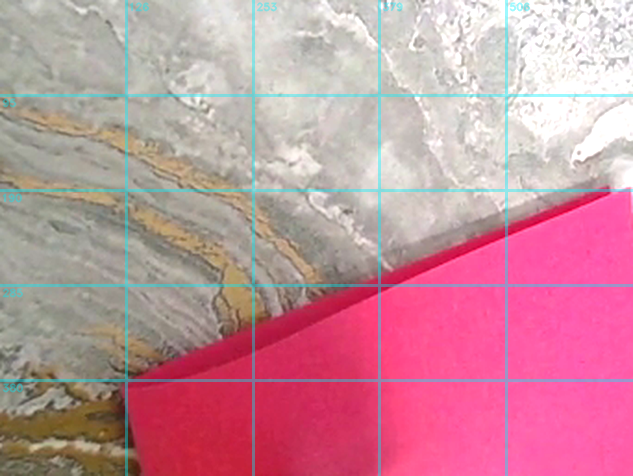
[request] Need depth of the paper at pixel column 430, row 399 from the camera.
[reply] 10.7 cm or so.
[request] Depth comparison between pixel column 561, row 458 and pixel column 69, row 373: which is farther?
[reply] The farther one is pixel column 561, row 458.
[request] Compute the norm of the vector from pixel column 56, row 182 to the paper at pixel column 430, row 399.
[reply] Roughly 6.0 cm.
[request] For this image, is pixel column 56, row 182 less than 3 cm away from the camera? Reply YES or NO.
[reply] NO
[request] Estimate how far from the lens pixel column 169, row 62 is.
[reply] Around 8.5 cm.
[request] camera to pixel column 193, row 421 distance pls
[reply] It's about 8.6 cm away.
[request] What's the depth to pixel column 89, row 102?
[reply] Somewhere near 8.1 cm.
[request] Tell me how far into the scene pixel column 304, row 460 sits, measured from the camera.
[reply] Pixel column 304, row 460 sits about 9.5 cm away.
